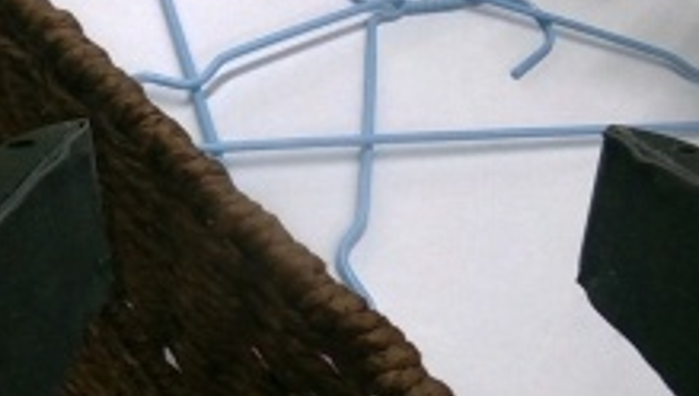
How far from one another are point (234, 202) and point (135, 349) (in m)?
0.117

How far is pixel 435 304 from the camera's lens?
269 mm

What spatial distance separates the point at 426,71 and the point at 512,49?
0.055 m

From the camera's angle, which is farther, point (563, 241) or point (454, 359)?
point (563, 241)

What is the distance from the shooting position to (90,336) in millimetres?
225

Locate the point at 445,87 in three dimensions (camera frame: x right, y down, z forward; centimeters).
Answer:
(4.5, -5.3, 34.0)

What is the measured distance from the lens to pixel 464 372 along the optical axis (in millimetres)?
255

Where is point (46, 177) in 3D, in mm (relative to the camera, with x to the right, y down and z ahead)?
(-39, -3, 87)

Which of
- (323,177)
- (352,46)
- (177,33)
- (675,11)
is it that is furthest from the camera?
(675,11)

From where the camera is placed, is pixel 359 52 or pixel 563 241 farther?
pixel 359 52

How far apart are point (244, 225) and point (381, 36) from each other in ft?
0.794

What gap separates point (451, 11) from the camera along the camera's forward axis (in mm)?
376

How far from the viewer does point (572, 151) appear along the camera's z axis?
1.100 ft

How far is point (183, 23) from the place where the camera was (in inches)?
12.83

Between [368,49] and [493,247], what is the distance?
0.384 ft

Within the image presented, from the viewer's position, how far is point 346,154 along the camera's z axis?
302 millimetres

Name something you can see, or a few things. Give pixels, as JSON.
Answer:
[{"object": "hangers", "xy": [525, 135]}]

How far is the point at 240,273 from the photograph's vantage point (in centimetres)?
13.7
